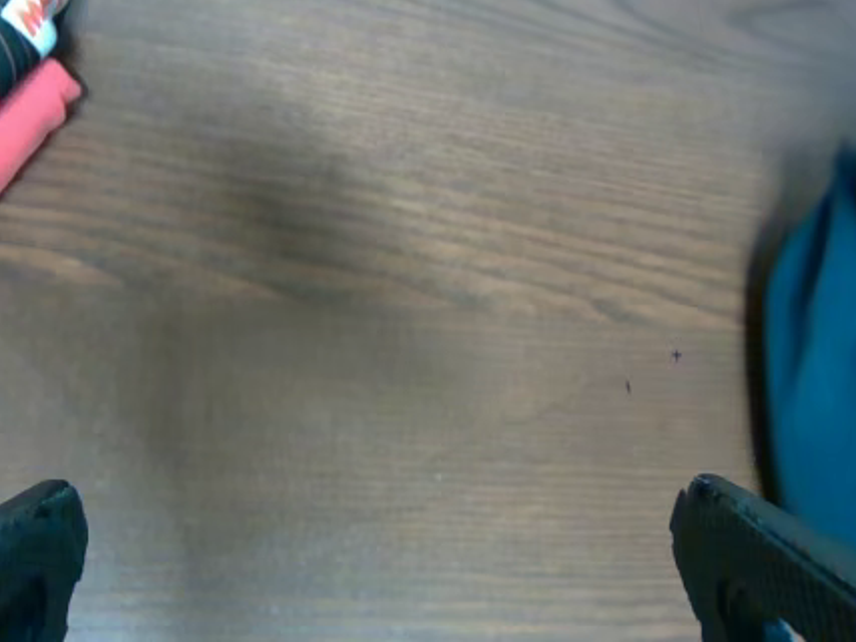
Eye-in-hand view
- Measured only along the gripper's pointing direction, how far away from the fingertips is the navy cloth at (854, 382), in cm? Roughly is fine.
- 23 centimeters.
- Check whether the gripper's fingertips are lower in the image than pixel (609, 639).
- No.
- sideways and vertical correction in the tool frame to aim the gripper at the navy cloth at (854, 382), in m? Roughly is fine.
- Right by 0.26 meters, then down by 0.14 meters.
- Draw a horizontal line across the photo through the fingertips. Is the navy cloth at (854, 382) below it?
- No.
